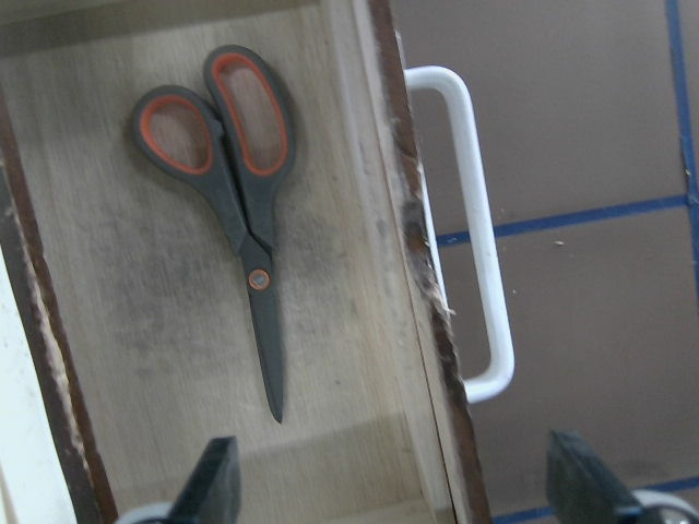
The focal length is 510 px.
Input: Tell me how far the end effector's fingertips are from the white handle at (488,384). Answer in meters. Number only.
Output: 0.108
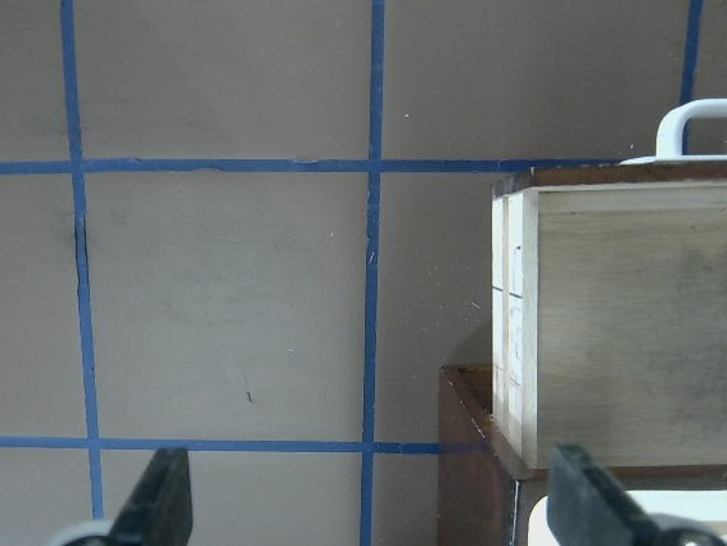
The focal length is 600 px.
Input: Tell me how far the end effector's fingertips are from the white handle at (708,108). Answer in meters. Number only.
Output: 0.295
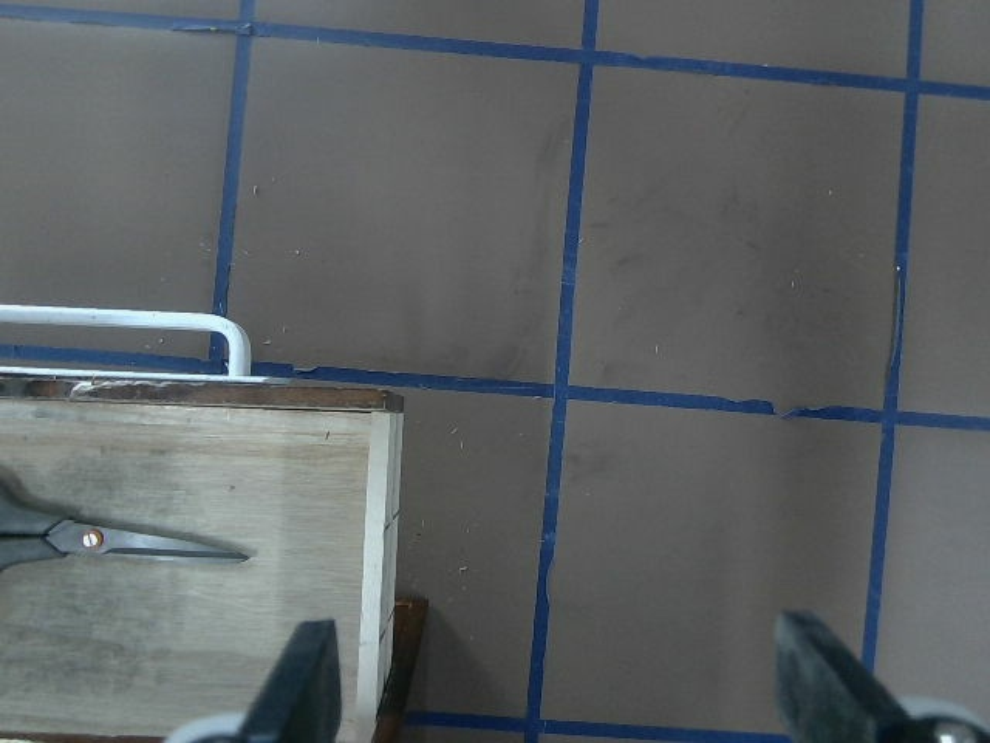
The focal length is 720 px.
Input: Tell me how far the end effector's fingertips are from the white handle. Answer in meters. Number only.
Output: 0.336
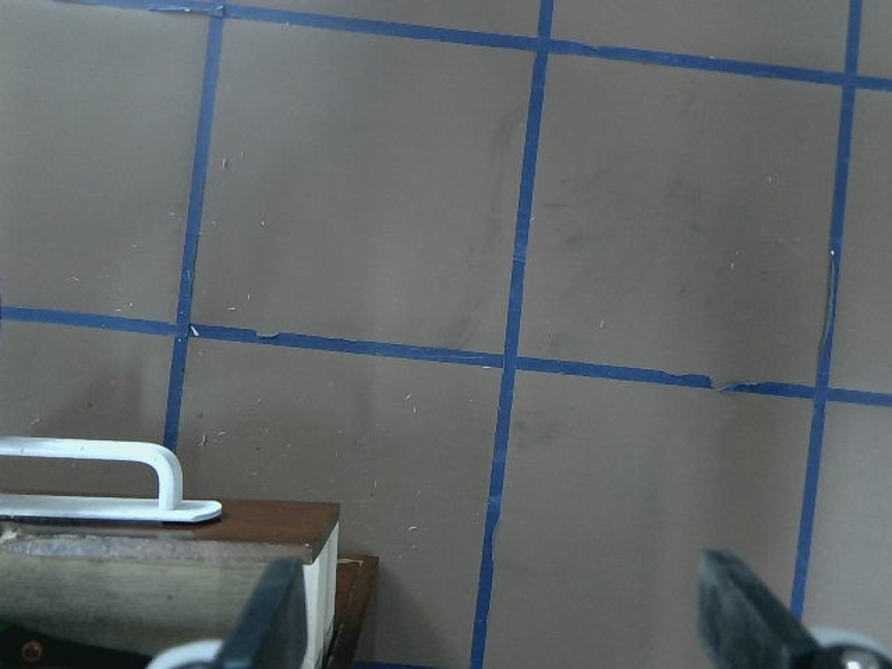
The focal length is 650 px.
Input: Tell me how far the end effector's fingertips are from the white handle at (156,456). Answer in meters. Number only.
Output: 0.260
